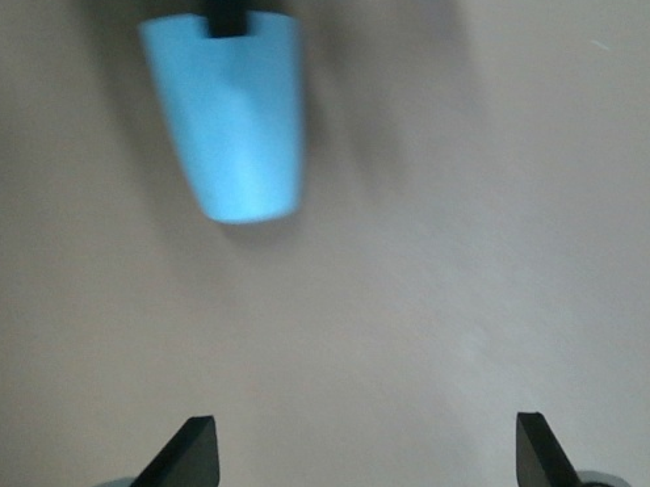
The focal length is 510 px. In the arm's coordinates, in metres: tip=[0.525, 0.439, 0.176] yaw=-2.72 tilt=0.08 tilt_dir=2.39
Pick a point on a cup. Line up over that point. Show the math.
Cup: pixel (234, 118)
Where the gripper would land: (374, 275)
Offset right in the image ~ -0.068 m
Offset up in the image ~ 0.102 m
Image right, in the arm's axes = (cos(yaw), sin(yaw)) = (cos(-2.72), sin(-2.72)) = (-0.912, -0.409)
Image up, in the arm's axes = (-sin(yaw), cos(yaw)) = (0.409, -0.912)
Move = offset right * image right + offset up * image up = -0.068 * (-0.912, -0.409) + 0.102 * (0.409, -0.912) = (0.104, -0.065) m
Goal = tip + move = (0.525, 0.439) + (0.104, -0.065) = (0.629, 0.374) m
Length of the move = sqrt(0.104**2 + (-0.065)**2) = 0.123 m
Lined up already (within 0.02 m)? 0.123 >= 0.02, so no
